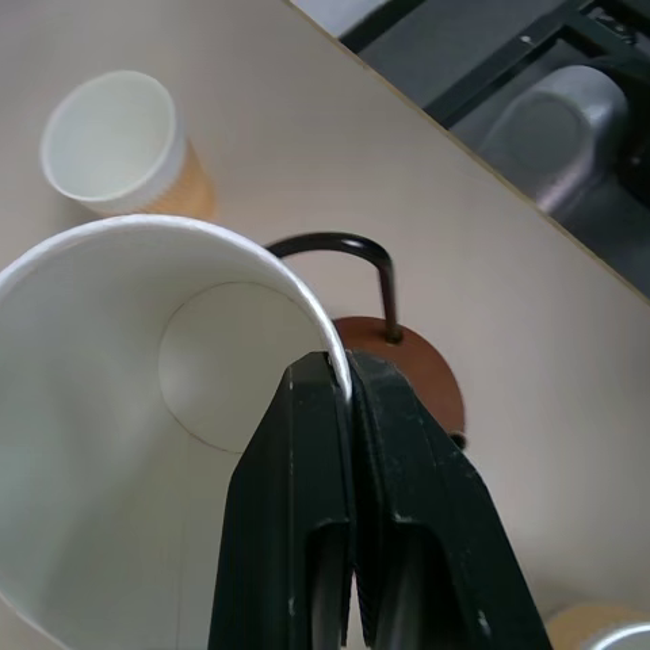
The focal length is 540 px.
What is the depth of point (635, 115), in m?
0.37
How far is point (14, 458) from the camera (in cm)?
10.1
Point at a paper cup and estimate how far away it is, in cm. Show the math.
Location: (150, 161)
Opposite edges: (42, 141), (191, 145)
Apparent span = sqrt((191 - 42)^2 + (145 - 141)^2) = 149 px
True span: about 7.3 cm
Depth = focal length * true span / apparent span = 540 * 7.3 / 149 = 26.5 cm
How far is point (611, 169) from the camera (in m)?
0.40
